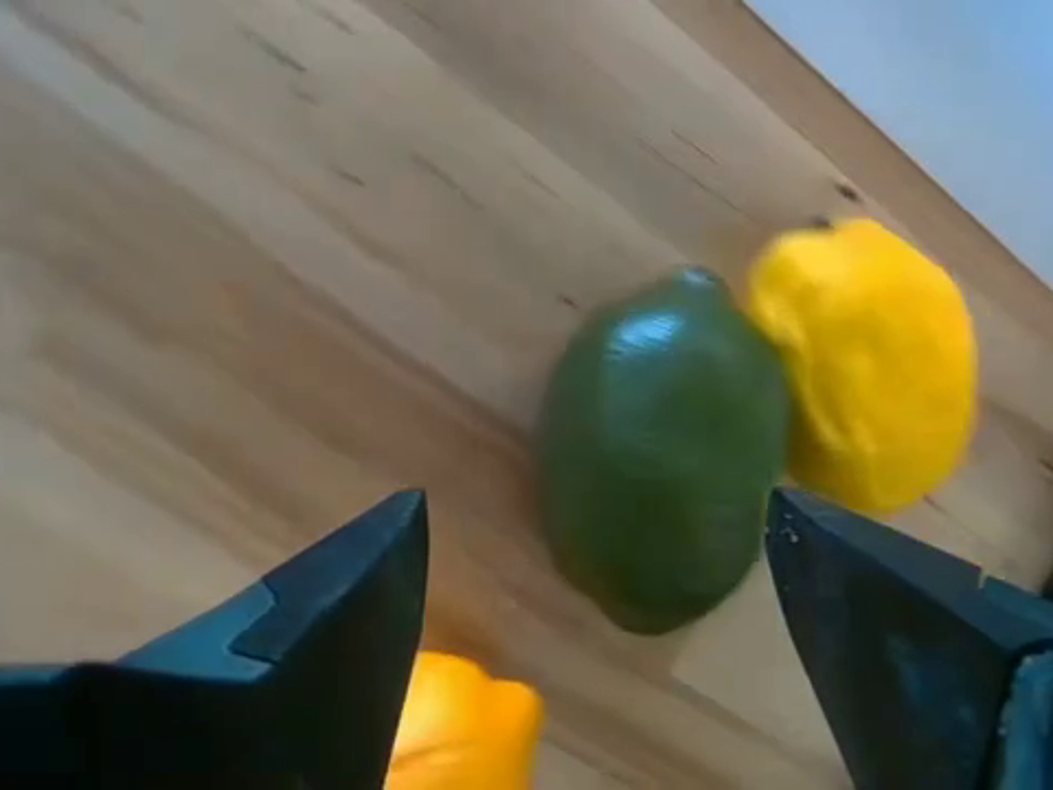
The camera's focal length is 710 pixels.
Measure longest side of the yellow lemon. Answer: 64mm
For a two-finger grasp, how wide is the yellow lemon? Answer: 40mm
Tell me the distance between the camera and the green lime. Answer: 137mm
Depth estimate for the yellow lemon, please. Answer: 143mm
